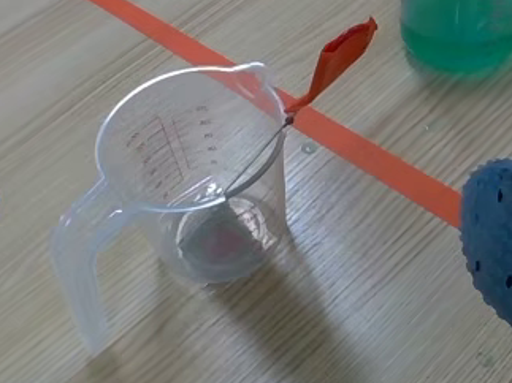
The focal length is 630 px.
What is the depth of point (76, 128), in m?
0.445
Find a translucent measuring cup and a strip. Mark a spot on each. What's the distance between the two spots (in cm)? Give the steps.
Translucent measuring cup: at (184, 133), depth ≈ 34.3 cm
Strip: at (438, 198), depth ≈ 33.3 cm
Difference in the image plane ≈ 14.0 cm
Depth difference = 34.3 - 33.3 = 1.0 cm
Total distance = sqrt(difference in the image plane^2 + depth difference^2) = sqrt(14.0^2 + 1.0^2) = 14.0 cm
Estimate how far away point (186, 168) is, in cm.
36.2
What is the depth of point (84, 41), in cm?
51.3
